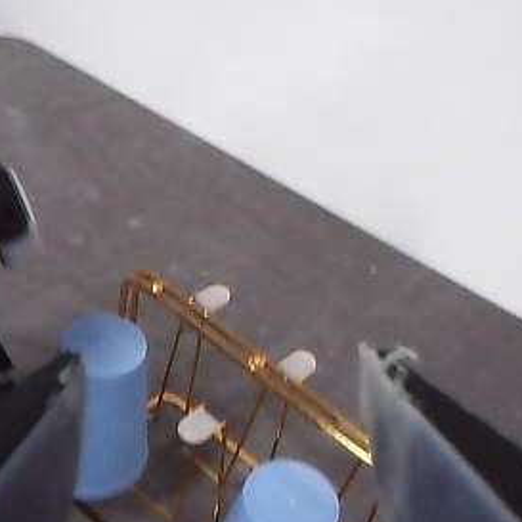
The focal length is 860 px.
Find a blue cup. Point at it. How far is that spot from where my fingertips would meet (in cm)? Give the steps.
Where the fingertips would meet: pixel (239, 372), depth ≈ 13.4 cm
Blue cup: pixel (108, 343), depth ≈ 55.4 cm
Ahead = object depth - fingertip depth = 55.4 - 13.4 = 42.0 cm
Right of the fingertips ≈ -8.5 cm
Down from the fingertips ≈ 6.3 cm
Straight-line distance = √(ahead² + right² + down²) = √(42.0² + (-8.5)² + 6.3²) = 43.3 cm
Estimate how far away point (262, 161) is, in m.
1.032
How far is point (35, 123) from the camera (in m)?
1.022
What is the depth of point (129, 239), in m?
0.880
